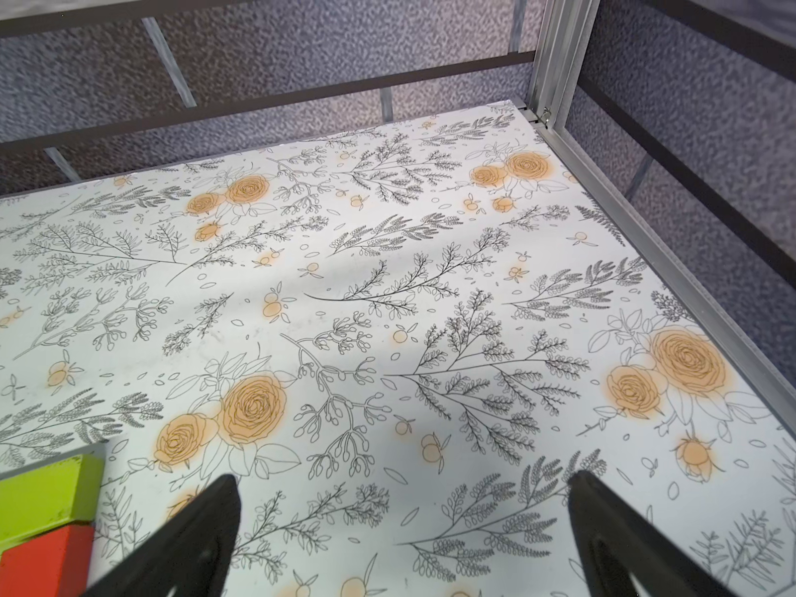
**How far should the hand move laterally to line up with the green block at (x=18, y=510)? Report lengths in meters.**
Left: 0.184 m

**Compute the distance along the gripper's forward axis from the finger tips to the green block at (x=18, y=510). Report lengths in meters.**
About 0.037 m

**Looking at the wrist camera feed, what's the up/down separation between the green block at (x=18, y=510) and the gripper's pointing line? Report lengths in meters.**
Down: 0.067 m

